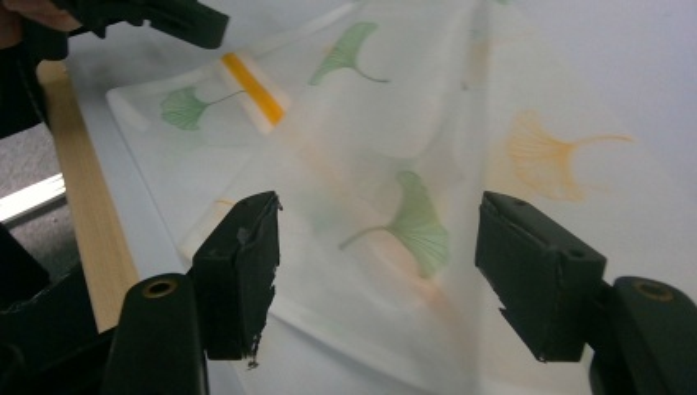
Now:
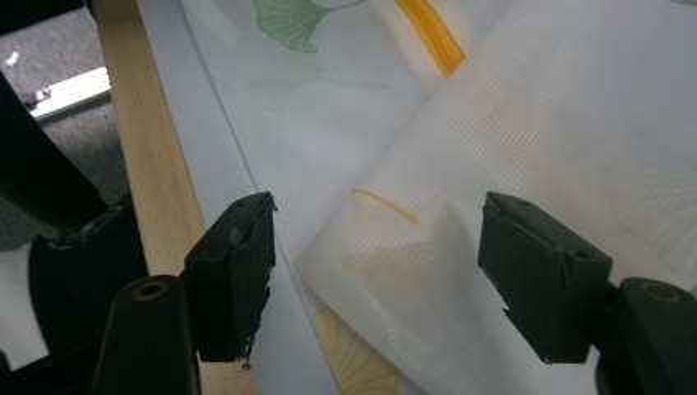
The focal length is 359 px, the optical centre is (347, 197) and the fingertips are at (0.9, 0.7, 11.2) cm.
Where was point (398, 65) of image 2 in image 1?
[252, 131]
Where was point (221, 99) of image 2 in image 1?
[138, 164]
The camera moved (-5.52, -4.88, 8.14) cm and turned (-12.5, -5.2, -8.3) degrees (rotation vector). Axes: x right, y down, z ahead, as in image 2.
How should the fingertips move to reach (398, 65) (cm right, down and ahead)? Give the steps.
Match in image 1: (252, 131)
Lens distortion: small
Without the rotation = (252, 131) rotated by (12.5, 5.2, 8.3) degrees = (298, 36)
Disparity in x = 298 − 398 = -100 px
Pixels from centre = 298 − 347 = -49 px
Depth = (focal length × move right − pixels from centre × move ahead) / disparity = (359 × (-5.52) − (-49) × 8.14) / (-100) = (-1981.68 − (-398.86)) / (-100) = -1582.82 / (-100) = 15.8 cm
Right of the camera = (x − centre x) × depth / focal length = (398 − 347) × 15.8 / 359 = 2.2 cm
Down from the camera = (y − centre y) × depth / focal length = (65 − 197) × 15.8 / 359 = -5.8 cm
From the fingertips = (right, down, depth) − fingertips = (2.2, -5.8, 15.8) − (0.9, 0.7, 11.2) = (1.3, -6.5, 4.6) cm
Would closing now pinch that exact spot? no
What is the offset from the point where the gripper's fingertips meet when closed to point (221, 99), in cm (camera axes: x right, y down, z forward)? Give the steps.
Match in image 1: (138, 164)
Lens distortion: small
Without the rotation = (138, 164) rotated by (12.5, 5.2, 8.3) degrees = (182, 57)
Disparity in y = 57 − 99 = -42 px
Pixels from centre = 57 − 197 = -140 px
Depth = (focal length × move down − pixels from centre × move ahead) / disparity = (359 × (-4.88) − (-140) × 8.14) / (-42) = (-1751.92 − (-1139.6)) / (-42) = -612.32 / (-42) = 14.6 cm
Right of the camera = (x − centre x) × depth / focal length = (221 − 347) × 14.6 / 359 = -5.1 cm
Down from the camera = (y − centre y) × depth / focal length = (99 − 197) × 14.6 / 359 = -4.0 cm
From the fingertips = (right, down, depth) − fingertips = (-5.1, -4.0, 14.6) − (0.9, 0.7, 11.2) = (-6.0, -4.7, 3.4) cm
Would closing now pinch that exact spot? no
